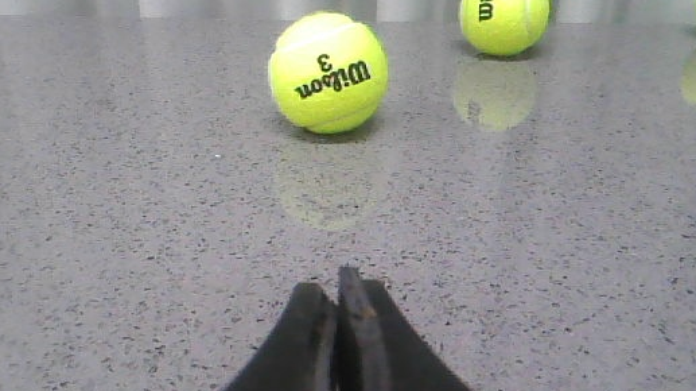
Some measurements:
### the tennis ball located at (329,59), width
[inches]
2.6

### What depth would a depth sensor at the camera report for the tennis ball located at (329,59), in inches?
13.8

